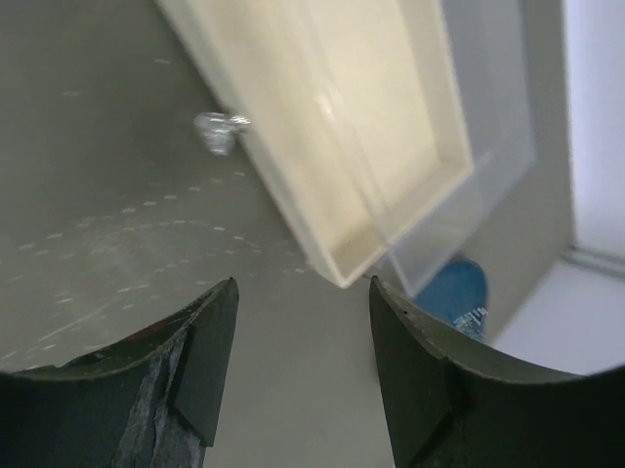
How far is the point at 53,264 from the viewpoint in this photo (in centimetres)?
20.1

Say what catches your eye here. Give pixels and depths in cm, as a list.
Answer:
- beige box (362,146): 24.8 cm
- blue dish (460,293): 39.8 cm

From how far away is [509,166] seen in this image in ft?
1.405

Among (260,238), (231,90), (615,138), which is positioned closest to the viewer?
(231,90)

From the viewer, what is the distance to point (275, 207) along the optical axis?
0.270 metres

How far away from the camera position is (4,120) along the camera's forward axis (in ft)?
0.571

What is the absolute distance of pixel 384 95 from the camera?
246 mm

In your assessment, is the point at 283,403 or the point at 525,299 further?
the point at 525,299

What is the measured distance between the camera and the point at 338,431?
1.254 feet

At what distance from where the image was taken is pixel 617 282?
58.4 cm

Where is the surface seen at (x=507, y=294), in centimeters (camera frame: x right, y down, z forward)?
(26.2, 7.8, 51.1)

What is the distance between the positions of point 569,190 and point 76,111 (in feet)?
1.948

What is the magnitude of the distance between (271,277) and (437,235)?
0.607ft

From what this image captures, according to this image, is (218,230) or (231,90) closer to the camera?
(231,90)

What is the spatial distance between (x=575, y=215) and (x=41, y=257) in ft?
2.195

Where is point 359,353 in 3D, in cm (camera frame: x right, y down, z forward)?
(4.6, 11.2, 36.7)

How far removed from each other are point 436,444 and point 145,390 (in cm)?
5.5

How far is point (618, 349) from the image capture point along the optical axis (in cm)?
51.5
